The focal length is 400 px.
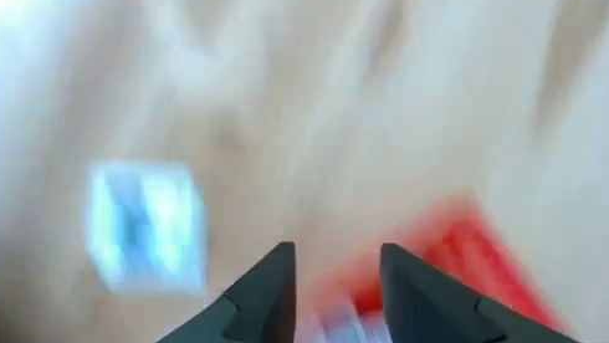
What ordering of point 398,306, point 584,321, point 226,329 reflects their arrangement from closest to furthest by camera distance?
point 226,329 → point 398,306 → point 584,321

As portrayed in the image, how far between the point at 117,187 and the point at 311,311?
0.404 feet

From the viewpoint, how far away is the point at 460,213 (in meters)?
0.214

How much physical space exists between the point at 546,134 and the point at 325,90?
0.406ft

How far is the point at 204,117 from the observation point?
222 millimetres

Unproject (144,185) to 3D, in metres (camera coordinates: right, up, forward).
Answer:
(-0.086, -0.008, 0.217)

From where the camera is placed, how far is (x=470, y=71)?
22.5 cm

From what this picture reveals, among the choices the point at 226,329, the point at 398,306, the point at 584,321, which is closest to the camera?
the point at 226,329

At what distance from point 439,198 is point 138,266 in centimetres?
16.5

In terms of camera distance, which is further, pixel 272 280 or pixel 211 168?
pixel 211 168

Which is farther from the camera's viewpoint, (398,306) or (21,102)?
(21,102)

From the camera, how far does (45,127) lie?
22.1 centimetres

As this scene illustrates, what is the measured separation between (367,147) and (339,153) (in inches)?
0.60

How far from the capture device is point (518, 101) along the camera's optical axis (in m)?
0.223

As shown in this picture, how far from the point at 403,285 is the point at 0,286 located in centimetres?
22.4

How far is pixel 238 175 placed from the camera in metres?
0.218

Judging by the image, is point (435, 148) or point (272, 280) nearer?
point (272, 280)

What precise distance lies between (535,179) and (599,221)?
0.041m

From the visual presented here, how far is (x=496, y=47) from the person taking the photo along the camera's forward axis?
22.7cm

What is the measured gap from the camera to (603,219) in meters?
0.213

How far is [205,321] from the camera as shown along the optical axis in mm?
62

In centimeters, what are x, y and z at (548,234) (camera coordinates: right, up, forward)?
(13.1, -3.4, 21.3)

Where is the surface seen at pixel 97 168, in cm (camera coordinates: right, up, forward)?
(-11.2, 0.2, 21.8)
